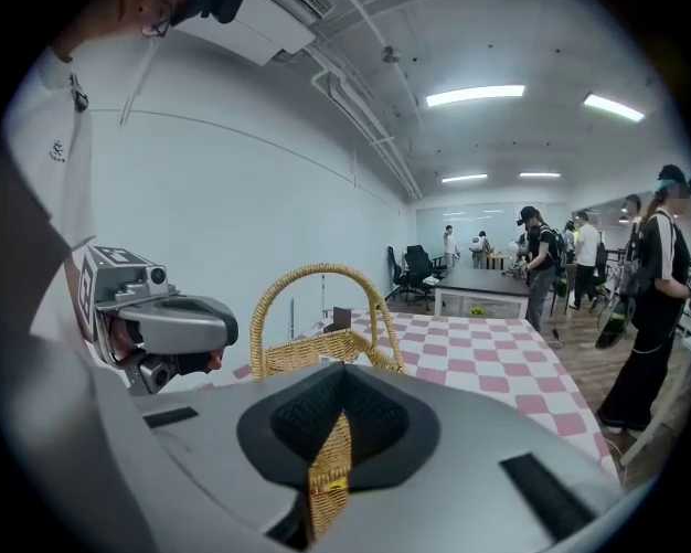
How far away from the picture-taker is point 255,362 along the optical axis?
0.394 ft

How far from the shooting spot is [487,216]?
12.027 ft

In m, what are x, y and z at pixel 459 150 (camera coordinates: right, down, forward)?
(3.019, -3.325, 3.232)

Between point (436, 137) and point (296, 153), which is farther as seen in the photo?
point (436, 137)

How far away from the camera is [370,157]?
2.685 meters

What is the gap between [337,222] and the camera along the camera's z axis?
1.931 meters

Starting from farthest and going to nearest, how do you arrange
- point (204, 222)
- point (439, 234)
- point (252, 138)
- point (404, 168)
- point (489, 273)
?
point (439, 234), point (404, 168), point (489, 273), point (252, 138), point (204, 222)

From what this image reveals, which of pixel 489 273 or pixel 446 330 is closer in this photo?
pixel 446 330

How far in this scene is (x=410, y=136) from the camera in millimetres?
2883

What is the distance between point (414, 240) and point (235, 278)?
5.007m

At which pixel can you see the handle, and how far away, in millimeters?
(322,268), 151 millimeters

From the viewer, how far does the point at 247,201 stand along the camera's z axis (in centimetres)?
104.8

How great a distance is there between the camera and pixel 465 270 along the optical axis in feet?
6.137

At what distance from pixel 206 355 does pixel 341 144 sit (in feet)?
8.746

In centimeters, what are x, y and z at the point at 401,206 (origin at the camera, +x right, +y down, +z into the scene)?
(151.7, -189.4, 419.5)

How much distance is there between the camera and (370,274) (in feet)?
8.805

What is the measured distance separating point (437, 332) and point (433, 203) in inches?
200.43

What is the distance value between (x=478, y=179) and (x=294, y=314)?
5.637 meters
